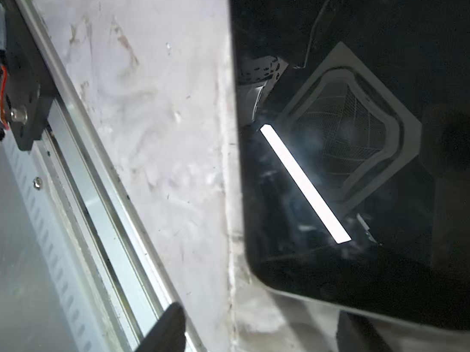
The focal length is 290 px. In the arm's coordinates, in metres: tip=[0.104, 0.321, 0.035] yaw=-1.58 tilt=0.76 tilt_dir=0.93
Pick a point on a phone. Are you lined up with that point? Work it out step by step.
Phone: at (400, 252)
Going straight down, the gripper lands at: (289, 292)
Gap right in the picture ≈ 0.039 m
Gap up in the picture ≈ 0.023 m
Picture right, in the arm's axes = (cos(yaw), sin(yaw)) = (cos(-1.58), sin(-1.58)) = (-0.009, -1.000)
Picture up, in the arm's axes = (-sin(yaw), cos(yaw)) = (1.000, -0.009)
Move = gap right × picture right + gap up × picture up = 0.039 × (-0.009, -1.000) + 0.023 × (1.000, -0.009) = (0.023, -0.039) m
Goal = tip + move = (0.104, 0.321) + (0.023, -0.039) = (0.127, 0.282) m
Distance to move = √(0.023² + (-0.039)²) = 0.045 m
Lined up (within 0.02 m)? 0.045 ≥ 0.02, so no
